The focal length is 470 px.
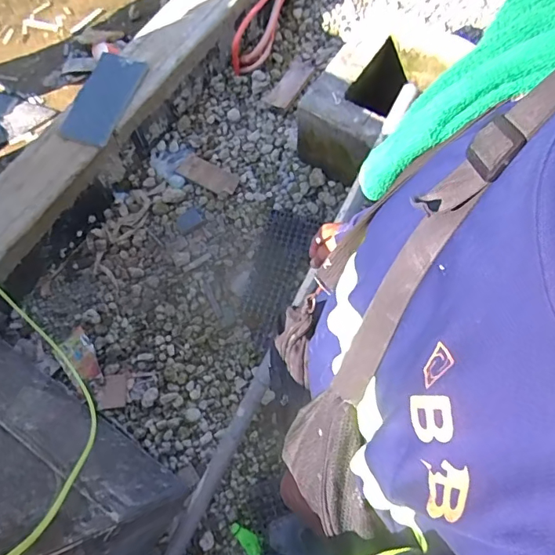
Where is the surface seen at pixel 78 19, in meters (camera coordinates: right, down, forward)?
(-0.824, -1.067, 1.944)

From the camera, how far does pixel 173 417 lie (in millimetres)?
1414

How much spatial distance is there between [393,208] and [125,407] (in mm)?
1291

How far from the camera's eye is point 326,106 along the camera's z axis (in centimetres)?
144.7

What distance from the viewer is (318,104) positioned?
1.449 metres

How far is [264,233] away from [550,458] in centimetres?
144.2

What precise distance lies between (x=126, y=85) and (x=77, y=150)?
11.34 inches

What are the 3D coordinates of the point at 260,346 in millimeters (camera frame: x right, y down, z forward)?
(-53, 216, 1477)

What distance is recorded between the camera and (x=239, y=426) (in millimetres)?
1254

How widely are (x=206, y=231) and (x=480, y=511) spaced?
1.474 metres

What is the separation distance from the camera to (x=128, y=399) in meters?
1.431

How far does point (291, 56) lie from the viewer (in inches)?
74.87

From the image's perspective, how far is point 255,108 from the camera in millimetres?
1800

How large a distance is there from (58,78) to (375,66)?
3.968 feet

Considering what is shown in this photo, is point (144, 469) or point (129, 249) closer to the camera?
point (144, 469)

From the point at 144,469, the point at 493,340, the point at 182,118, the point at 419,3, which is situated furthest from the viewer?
the point at 419,3

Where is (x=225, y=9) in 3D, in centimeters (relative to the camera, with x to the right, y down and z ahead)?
(-18.7, -95.9, 168.0)

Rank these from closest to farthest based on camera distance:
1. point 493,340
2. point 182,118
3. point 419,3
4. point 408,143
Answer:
point 493,340, point 408,143, point 182,118, point 419,3

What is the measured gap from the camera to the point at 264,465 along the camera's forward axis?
1.389 metres

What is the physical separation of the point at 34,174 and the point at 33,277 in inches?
12.87

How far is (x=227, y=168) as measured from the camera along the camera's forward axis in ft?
5.575

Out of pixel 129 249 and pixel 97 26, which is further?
pixel 97 26

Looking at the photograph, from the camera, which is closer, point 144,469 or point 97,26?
point 144,469
